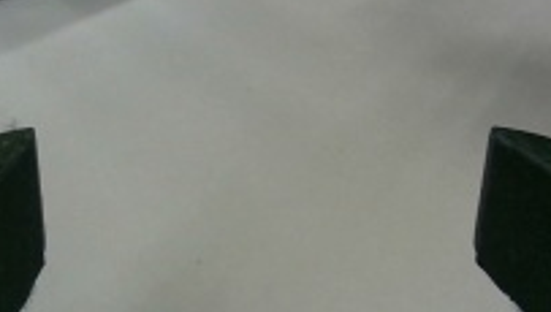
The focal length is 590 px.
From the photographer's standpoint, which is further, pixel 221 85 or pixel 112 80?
pixel 221 85

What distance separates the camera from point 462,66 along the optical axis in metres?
0.331

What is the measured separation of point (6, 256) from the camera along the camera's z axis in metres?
0.082

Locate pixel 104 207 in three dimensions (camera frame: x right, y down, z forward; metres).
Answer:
(-0.056, 0.017, 0.189)

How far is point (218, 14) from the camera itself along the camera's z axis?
289mm

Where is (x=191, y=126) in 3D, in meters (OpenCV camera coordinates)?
(-0.033, -0.012, 0.229)

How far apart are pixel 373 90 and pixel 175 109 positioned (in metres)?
0.103

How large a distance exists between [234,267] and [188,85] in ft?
0.285

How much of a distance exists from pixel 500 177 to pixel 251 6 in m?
0.226

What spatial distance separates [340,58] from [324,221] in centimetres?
10.8

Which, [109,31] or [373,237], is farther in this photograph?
[109,31]

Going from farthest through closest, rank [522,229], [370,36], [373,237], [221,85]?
[370,36]
[221,85]
[373,237]
[522,229]

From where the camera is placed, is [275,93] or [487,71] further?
[487,71]

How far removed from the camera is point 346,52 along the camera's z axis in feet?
0.989

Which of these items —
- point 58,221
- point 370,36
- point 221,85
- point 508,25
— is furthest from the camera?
point 508,25

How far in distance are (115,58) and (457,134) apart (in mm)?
160

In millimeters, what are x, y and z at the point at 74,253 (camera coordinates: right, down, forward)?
(-61, 30, 175)

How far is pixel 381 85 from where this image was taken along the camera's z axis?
0.291 meters

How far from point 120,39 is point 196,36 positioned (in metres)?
0.037

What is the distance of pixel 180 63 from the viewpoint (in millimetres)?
253

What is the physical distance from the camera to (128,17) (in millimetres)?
263

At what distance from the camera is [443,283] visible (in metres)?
0.218

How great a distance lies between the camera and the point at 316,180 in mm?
231
